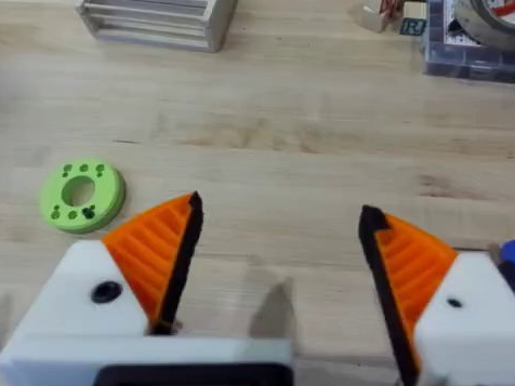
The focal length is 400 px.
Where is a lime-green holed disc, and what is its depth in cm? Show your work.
Position in the image: (76, 217)
Edges: (65, 230), (100, 160)
Apparent size = √((100 - 65)² + (230 - 160)²) = 78 px
Physical size ≈ 8.7 cm
Depth = focal length · physical size / apparent size = 400 · 8.7 / 78 = 44.6 cm
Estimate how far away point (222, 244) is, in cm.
42.8
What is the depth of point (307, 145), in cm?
47.3
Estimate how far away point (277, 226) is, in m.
0.43
